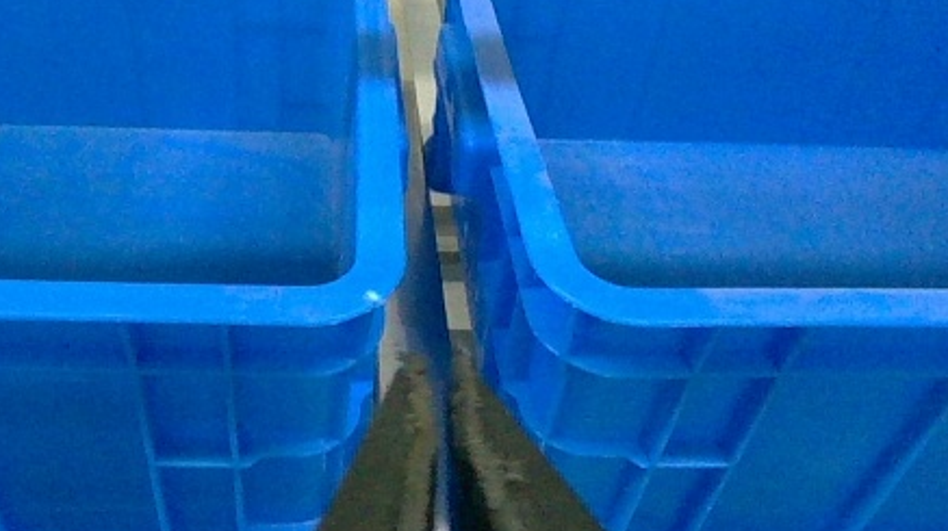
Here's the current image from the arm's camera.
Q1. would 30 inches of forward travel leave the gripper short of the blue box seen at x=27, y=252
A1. no

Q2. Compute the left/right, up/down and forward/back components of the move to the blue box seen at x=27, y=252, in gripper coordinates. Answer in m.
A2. It's 0.20 meters to the left, 0.21 meters down and 0.34 meters forward in the gripper's frame.

